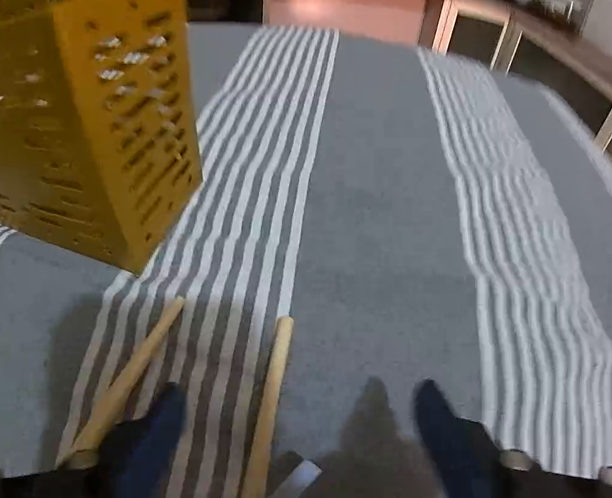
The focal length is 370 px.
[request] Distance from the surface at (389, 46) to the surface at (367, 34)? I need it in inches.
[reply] 32.9 inches.
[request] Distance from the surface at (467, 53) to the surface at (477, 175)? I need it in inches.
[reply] 49.2 inches.
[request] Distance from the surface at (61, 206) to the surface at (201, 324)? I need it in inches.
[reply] 3.4 inches.
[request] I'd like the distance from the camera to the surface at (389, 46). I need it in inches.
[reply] 15.3 inches.
